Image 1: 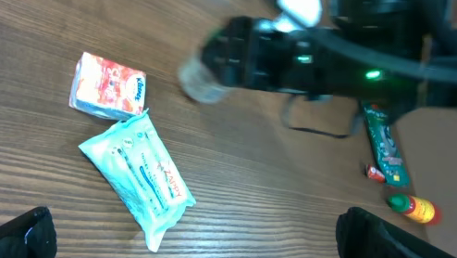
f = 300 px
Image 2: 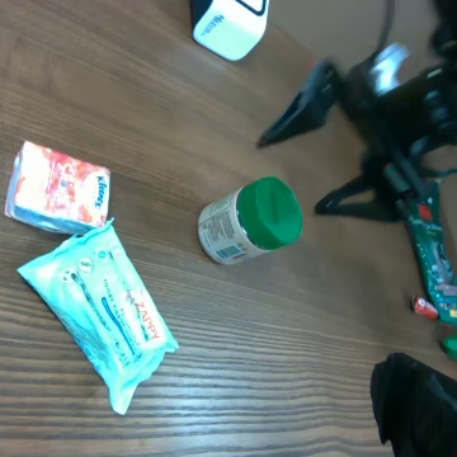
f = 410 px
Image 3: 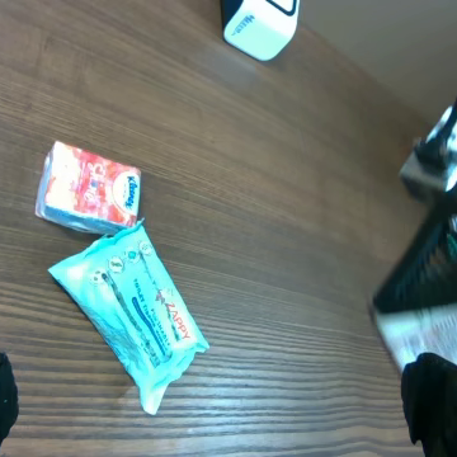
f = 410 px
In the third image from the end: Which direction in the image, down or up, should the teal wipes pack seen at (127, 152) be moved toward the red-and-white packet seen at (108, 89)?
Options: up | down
up
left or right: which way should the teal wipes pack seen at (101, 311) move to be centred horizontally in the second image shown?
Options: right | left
right
